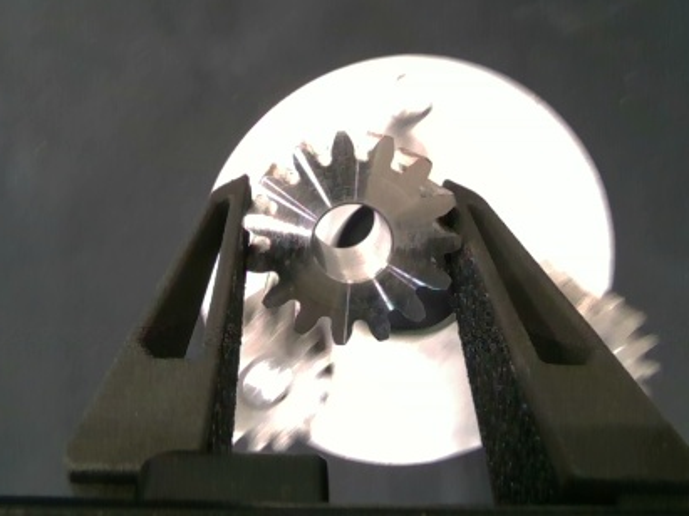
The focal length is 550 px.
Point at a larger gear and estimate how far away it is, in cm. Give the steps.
Location: (352, 280)
Edge pixels: (340, 133), (362, 319)
Span in the image = √((362 − 340)² + (319 − 133)²) = 187 px
Physical span ≈ 3.6 cm
Depth = focal length × physical span / span in the image = 550 × 3.6 / 187 = 10.6 cm
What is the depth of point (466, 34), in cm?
18.5
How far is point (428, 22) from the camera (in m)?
0.18
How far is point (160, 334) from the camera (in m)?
0.08
